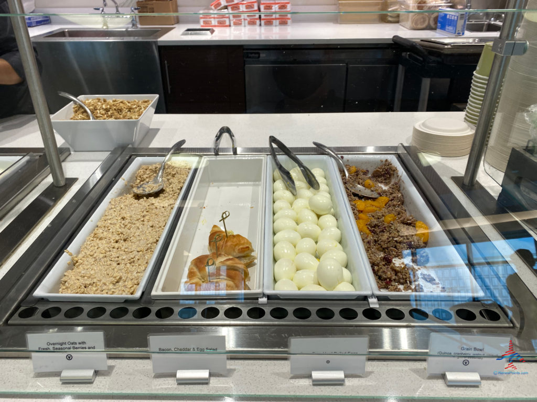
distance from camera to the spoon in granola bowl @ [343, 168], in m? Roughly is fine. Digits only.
1.19
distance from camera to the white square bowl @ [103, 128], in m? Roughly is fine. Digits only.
1.29
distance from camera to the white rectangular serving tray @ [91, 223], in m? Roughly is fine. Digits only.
1.00
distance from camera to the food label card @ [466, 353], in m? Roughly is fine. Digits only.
0.75
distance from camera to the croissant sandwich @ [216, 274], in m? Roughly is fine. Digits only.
0.85
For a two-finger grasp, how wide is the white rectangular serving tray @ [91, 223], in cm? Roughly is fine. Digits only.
15
